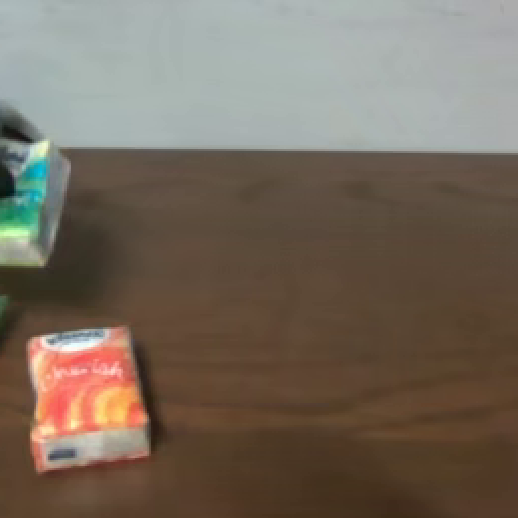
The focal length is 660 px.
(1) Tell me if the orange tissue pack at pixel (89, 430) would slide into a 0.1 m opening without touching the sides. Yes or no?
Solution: Yes.
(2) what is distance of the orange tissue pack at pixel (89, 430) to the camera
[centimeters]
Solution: 28.7
